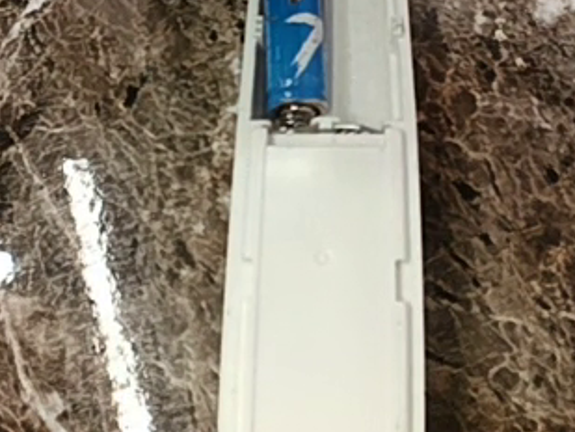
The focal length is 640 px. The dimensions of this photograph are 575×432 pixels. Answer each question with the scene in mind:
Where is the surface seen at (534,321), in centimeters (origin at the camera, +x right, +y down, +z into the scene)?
(4.4, 1.9, 10.7)

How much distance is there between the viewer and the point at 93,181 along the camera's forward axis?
128mm

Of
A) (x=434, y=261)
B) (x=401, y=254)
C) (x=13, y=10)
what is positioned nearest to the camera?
(x=401, y=254)

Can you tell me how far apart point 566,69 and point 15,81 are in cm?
12.5

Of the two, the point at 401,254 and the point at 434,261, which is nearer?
the point at 401,254

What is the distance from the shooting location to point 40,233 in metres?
0.13

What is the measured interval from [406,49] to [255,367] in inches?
2.30

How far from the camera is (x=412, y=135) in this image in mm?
98

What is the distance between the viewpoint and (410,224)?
0.09 meters

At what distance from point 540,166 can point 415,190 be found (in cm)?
3.7

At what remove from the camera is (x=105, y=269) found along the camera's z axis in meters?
0.12

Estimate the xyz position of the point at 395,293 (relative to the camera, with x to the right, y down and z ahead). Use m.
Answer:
(0.015, 0.011, 0.090)

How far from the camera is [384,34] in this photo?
0.365 feet

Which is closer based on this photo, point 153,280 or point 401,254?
point 401,254

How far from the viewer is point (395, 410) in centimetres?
8.4

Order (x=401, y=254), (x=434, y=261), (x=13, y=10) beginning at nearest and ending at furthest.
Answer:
(x=401, y=254)
(x=434, y=261)
(x=13, y=10)

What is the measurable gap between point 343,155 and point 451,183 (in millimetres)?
30

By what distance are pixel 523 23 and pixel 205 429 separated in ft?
0.34

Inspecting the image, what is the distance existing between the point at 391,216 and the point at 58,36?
96 millimetres

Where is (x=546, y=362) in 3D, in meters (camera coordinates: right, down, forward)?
(0.045, 0.026, 0.105)

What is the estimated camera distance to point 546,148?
0.385 feet

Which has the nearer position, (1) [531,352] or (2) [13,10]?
(1) [531,352]

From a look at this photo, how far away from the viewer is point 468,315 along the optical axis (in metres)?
0.11
